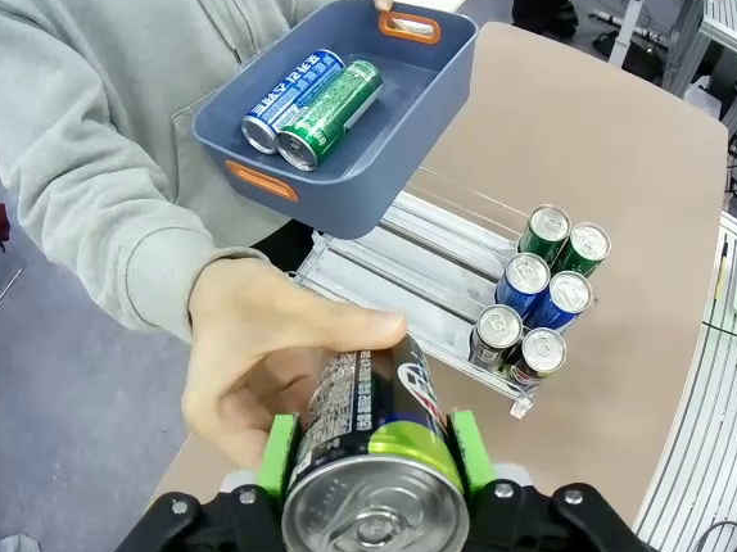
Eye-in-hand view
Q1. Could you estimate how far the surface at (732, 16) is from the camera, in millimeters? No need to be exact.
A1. about 1180 mm

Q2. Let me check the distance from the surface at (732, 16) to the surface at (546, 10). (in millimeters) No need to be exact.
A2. about 956 mm

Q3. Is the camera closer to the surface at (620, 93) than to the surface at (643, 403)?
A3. no

